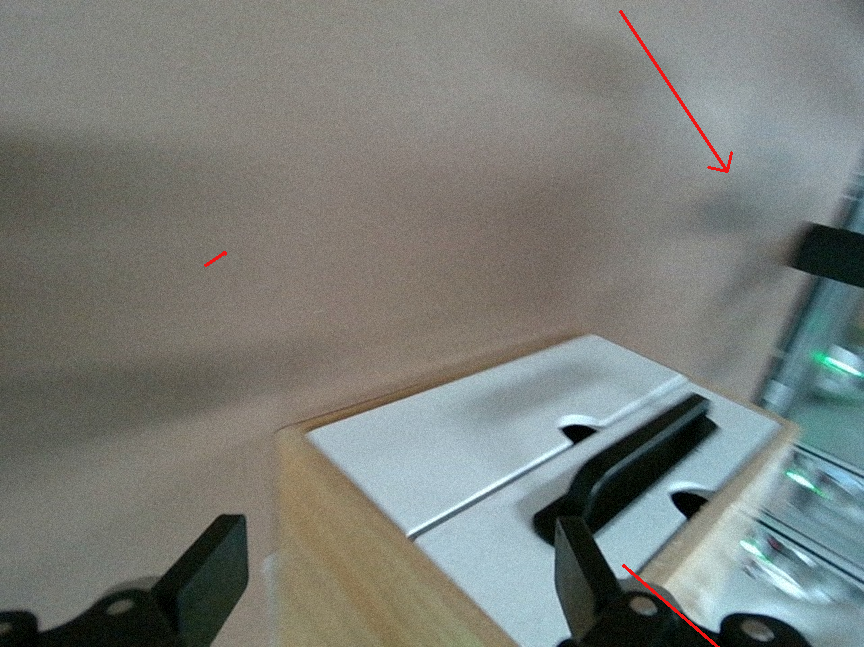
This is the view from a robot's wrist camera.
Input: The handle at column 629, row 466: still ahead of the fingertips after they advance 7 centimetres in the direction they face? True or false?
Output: True
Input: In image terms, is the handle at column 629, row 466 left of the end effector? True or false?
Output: False
